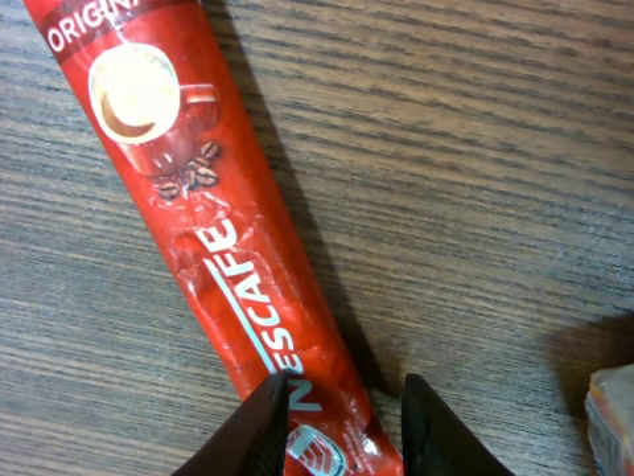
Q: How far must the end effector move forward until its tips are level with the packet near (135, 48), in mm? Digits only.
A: 9
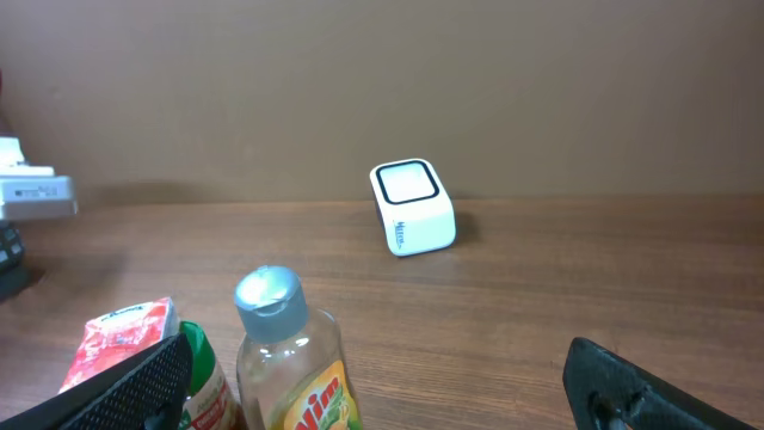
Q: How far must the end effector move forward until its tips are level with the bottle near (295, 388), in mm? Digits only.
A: 62
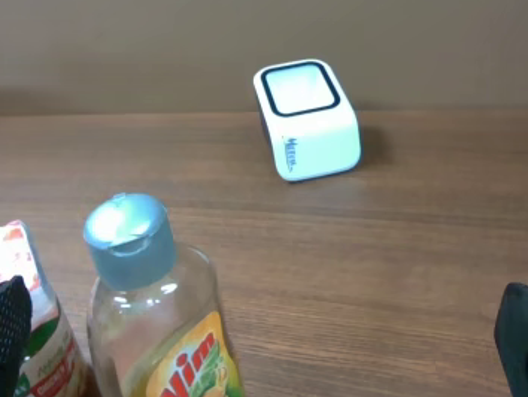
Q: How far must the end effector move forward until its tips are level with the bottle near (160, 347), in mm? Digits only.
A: 62
